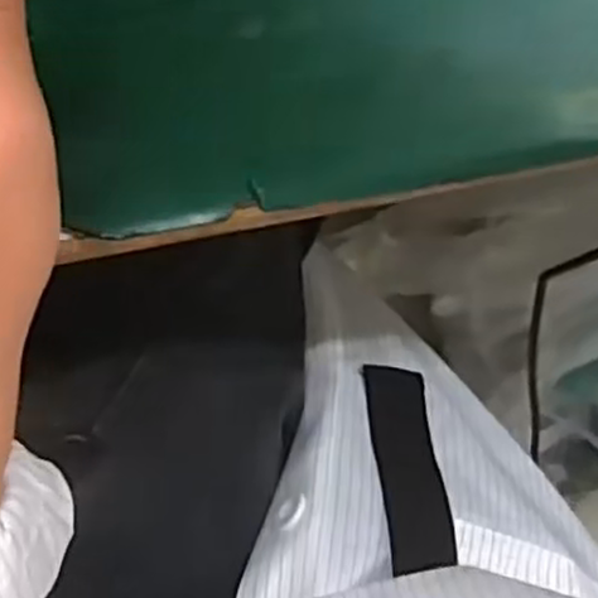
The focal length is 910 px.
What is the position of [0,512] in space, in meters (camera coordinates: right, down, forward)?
(-0.078, 0.055, 0.226)

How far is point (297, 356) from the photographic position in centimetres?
43.4

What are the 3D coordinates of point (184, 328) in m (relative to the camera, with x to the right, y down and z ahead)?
(-0.049, 0.013, 0.382)

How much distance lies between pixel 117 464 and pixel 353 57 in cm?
18.8

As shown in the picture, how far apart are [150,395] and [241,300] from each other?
0.185ft

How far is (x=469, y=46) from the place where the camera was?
0.307 metres

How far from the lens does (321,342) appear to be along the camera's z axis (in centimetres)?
45.4

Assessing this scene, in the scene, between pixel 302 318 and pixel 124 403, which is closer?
pixel 124 403

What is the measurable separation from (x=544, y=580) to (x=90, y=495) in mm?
212

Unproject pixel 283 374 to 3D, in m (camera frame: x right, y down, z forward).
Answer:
(-0.008, 0.035, 0.419)

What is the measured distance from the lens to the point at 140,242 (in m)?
0.259

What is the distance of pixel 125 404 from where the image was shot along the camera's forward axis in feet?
1.224

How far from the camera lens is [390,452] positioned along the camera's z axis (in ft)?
1.391

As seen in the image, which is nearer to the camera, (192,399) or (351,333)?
(192,399)

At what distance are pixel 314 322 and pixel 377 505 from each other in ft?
0.337

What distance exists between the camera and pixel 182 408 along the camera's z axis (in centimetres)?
38.3

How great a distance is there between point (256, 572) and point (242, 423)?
0.220 ft

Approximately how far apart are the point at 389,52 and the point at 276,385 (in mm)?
171

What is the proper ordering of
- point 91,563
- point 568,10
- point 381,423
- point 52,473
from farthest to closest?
point 381,423
point 91,563
point 568,10
point 52,473

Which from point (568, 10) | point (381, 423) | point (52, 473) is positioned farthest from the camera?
point (381, 423)

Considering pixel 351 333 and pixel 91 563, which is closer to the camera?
pixel 91 563

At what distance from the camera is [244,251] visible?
38.8 cm

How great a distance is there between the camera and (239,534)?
0.399 meters
